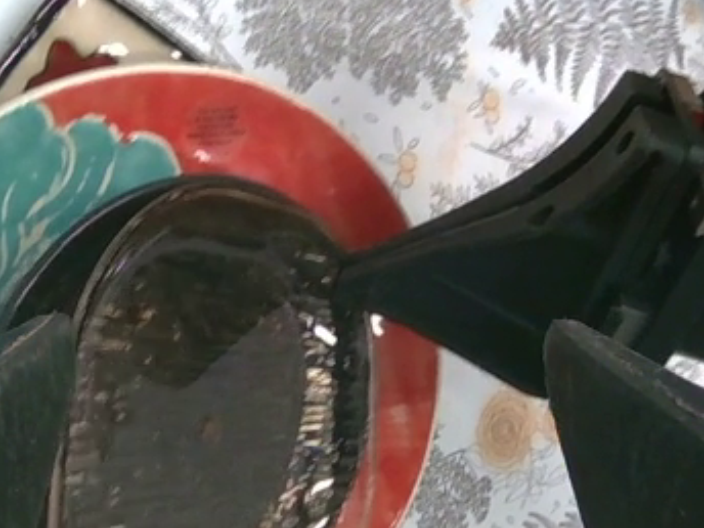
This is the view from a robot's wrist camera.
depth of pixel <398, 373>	0.327 m
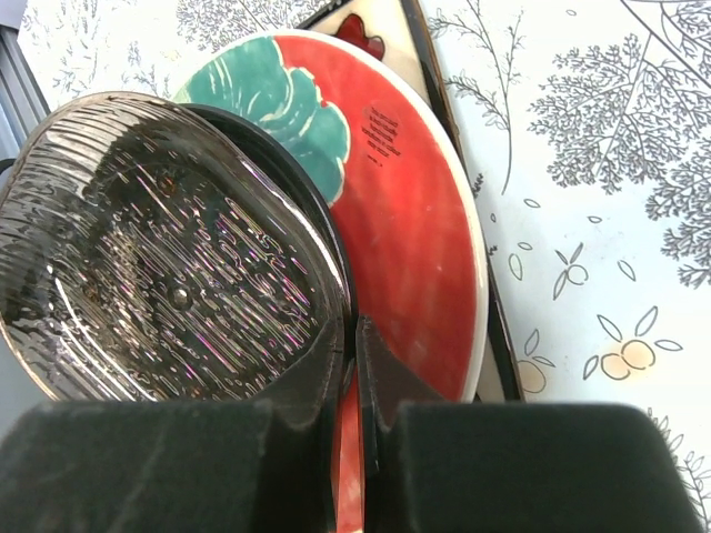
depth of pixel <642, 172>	0.137 m
